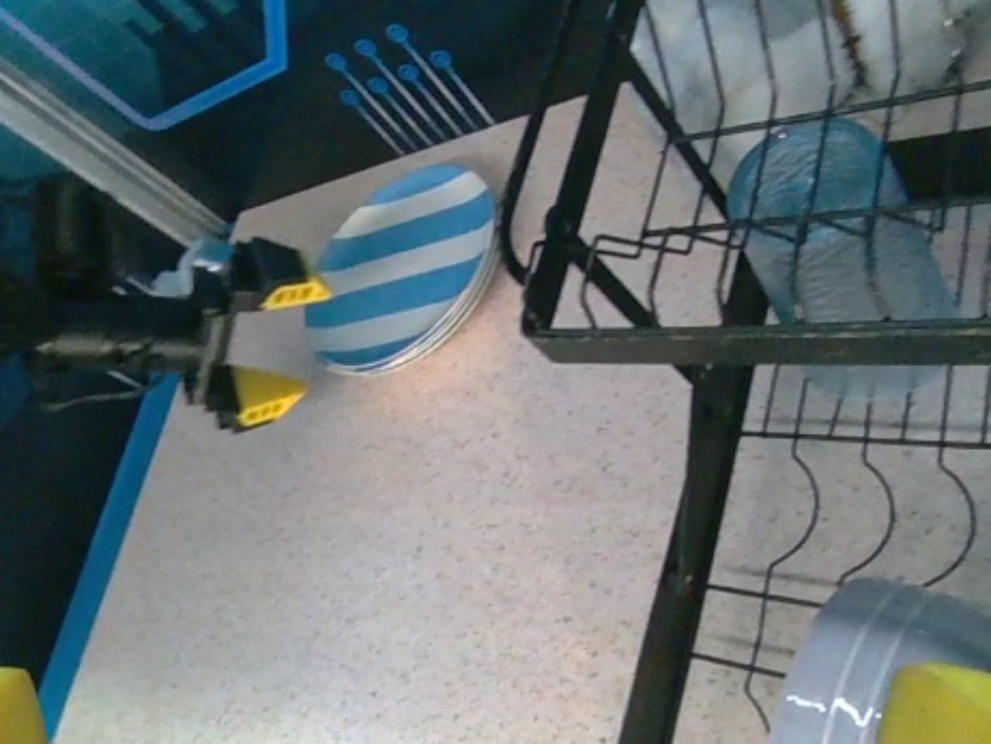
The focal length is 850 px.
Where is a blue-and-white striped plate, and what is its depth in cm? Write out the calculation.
Position in the image: (407, 265)
Edge pixels: (319, 356), (486, 189)
Apparent size = √((486 - 319)² + (356 - 189)²) = 236 px
Actual size ≈ 20.2 cm
Distance = focal length · actual size / apparent size = 850 · 20.2 / 236 = 72.8 cm
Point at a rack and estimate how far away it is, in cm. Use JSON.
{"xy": [981, 487], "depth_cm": 41.0}
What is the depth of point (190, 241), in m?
1.028
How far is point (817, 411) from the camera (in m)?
0.470
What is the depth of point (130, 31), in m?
0.772
